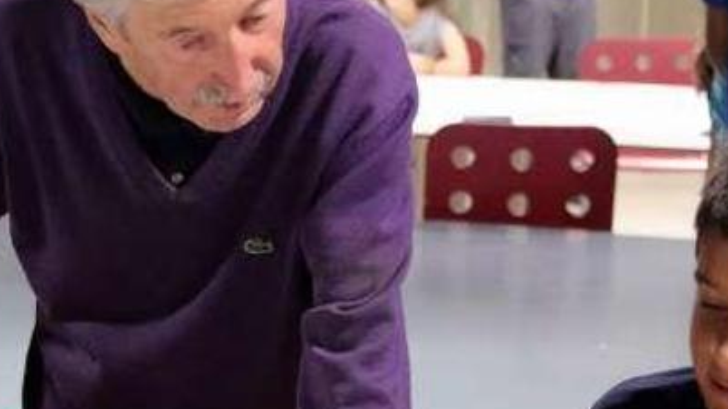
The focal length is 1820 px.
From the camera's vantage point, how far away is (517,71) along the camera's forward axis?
6142mm

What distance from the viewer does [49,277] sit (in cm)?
155

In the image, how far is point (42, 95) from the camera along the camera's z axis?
148 cm

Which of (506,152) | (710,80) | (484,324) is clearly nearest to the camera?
(484,324)

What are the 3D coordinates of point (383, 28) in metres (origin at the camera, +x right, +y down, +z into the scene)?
(0.01, -0.14, 1.46)

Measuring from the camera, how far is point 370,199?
1.40m

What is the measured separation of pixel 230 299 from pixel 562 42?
4.74 meters

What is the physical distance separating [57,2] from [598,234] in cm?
231

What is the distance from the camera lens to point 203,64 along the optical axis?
1320 mm

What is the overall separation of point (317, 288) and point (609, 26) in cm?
565

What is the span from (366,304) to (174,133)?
22cm

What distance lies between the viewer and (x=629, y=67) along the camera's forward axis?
606cm

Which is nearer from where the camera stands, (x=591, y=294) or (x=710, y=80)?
(x=591, y=294)

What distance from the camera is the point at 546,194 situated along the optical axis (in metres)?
3.64

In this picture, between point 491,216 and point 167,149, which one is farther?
point 491,216

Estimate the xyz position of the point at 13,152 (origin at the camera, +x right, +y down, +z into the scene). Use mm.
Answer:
(-295, -44, 1524)

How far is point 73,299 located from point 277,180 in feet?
0.78

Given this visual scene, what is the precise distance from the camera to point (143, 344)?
1517mm

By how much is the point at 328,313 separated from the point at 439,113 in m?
3.71

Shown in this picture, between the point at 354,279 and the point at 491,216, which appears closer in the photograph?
the point at 354,279

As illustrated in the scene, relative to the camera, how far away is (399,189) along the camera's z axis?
142 centimetres

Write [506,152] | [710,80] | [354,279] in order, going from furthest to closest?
[710,80] → [506,152] → [354,279]

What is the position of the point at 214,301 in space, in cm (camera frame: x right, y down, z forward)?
(-12, 8, 148)
